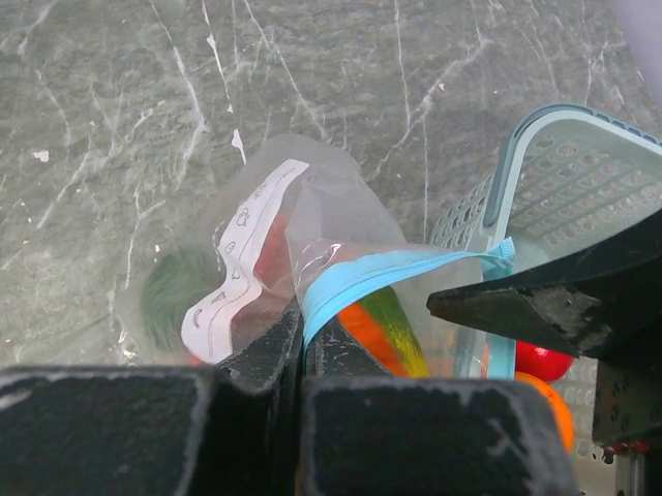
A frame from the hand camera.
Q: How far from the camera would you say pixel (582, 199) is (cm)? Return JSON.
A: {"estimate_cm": 38.2}
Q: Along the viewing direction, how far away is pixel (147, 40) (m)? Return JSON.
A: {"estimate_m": 0.420}
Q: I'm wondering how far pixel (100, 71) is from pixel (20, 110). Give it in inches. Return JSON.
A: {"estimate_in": 3.2}
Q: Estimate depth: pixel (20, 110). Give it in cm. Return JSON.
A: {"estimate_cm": 37.4}
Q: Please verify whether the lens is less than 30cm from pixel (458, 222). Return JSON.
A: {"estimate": false}
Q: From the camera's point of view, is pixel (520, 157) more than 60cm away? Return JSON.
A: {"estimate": false}
